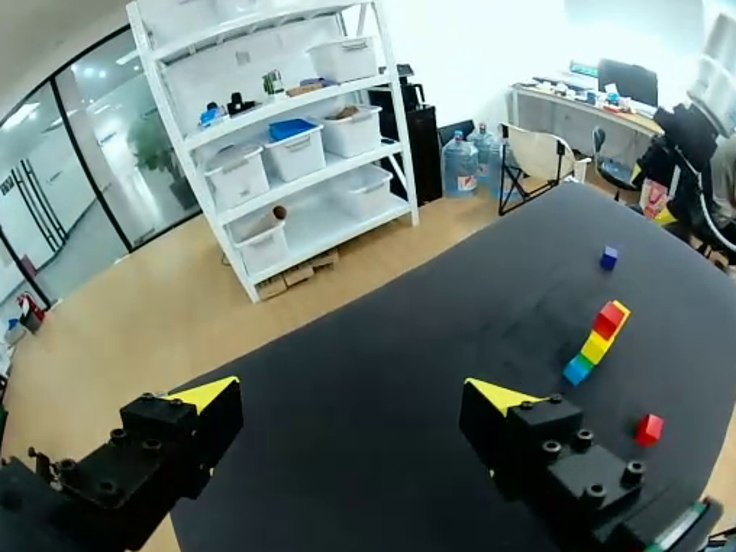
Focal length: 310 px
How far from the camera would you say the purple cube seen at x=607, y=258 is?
~46.8 cm.
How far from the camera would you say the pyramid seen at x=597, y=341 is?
~29.4 cm.
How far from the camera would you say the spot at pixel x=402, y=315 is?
~49.6 cm.
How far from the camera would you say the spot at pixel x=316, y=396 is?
~40.6 cm.
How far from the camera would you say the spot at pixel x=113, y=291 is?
~196.6 cm.
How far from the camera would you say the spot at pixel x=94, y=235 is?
~213.5 cm.
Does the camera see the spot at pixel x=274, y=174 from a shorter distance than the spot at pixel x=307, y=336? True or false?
False.
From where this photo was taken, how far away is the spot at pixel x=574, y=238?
~56.0 cm.
